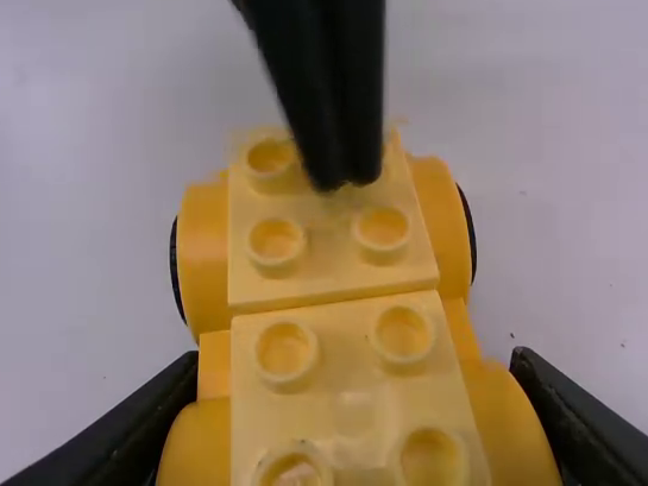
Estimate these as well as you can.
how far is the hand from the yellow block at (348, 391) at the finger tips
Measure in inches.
1.3

